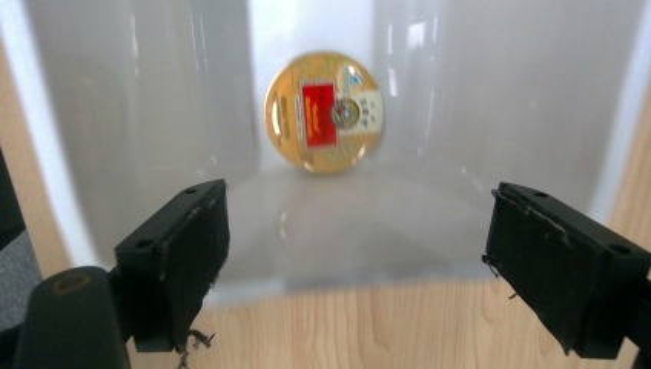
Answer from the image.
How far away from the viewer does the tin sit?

19.9 cm

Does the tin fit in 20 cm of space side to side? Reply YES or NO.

YES

